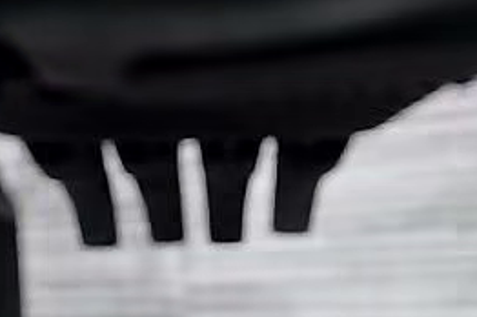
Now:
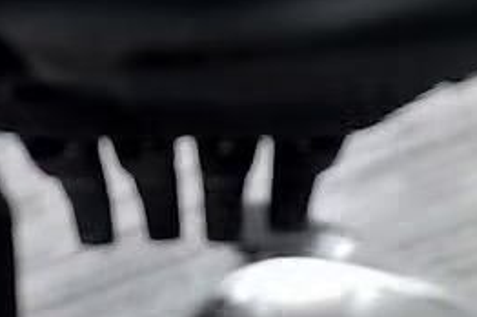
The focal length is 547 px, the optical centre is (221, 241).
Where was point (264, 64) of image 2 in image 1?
on the gripper
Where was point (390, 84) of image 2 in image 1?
on the gripper
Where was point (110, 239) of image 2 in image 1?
on the gripper
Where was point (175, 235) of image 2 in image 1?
on the gripper
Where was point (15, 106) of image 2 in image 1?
on the gripper
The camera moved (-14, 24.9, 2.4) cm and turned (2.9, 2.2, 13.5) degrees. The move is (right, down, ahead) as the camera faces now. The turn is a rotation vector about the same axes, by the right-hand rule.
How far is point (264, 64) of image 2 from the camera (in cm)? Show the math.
Match in image 1: it moves with the camera, so can't triangulate
Estimated depth: about 5.8 cm
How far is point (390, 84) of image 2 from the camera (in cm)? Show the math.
Match in image 1: it moves with the camera, so can't triangulate
Estimated depth: about 6.5 cm
